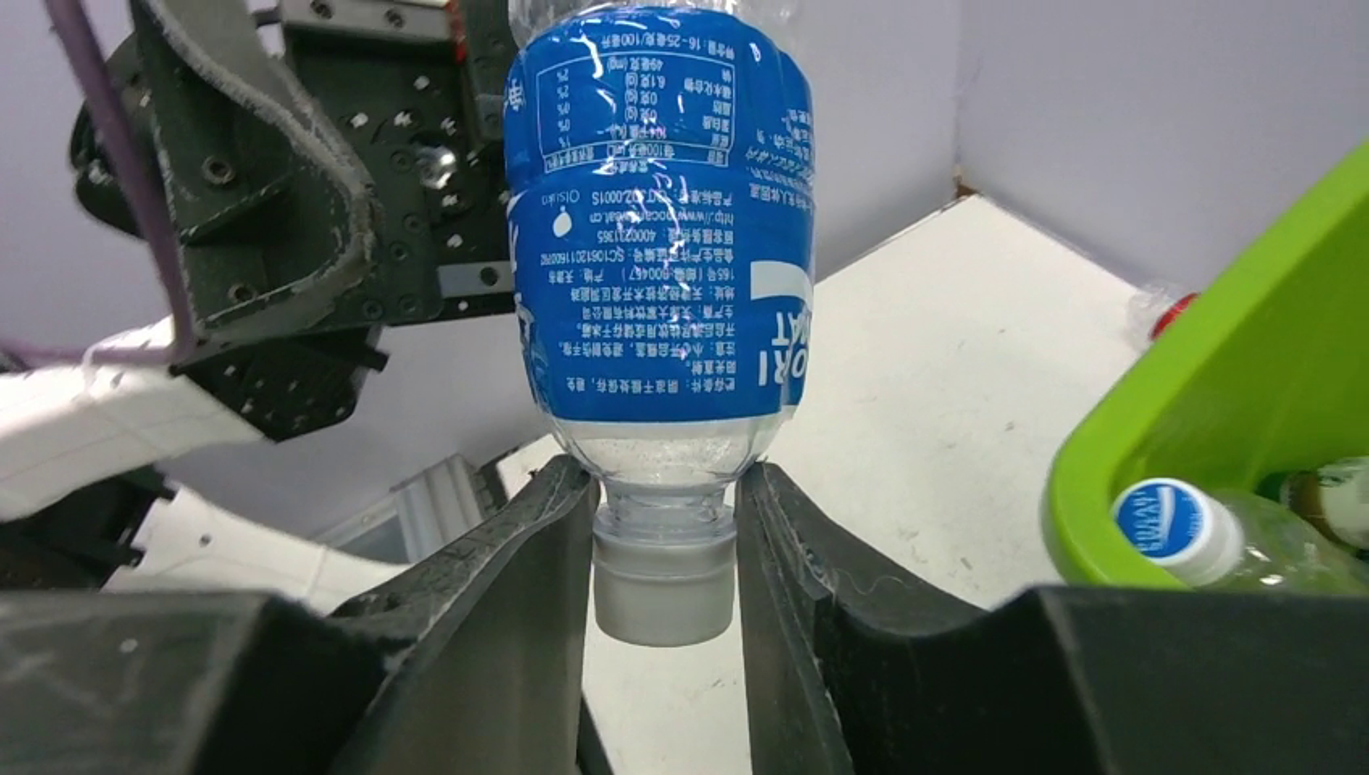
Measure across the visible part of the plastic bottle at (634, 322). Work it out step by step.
Real span ≈ 5.2 cm
Edges: (520, 322), (808, 322)
Apparent span = 808 - 520 = 288 px
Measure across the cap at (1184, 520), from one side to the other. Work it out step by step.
Real span ≈ 2.7 cm
Edges: (1156, 564), (1203, 493)
Apparent span = sqrt((1203 - 1156)^2 + (564 - 493)^2) = 85 px
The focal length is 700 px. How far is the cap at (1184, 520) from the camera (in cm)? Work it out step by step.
Distance from the camera = focal length * real span / apparent span = 700 * 2.7 / 85 = 22.2 cm
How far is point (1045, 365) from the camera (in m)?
0.718
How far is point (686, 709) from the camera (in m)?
0.590
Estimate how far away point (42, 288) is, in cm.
55.2
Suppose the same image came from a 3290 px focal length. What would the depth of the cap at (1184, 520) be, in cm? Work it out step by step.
Distance from the camera = focal length * real span / apparent span = 3290 * 2.7 / 85 = 104.5 cm
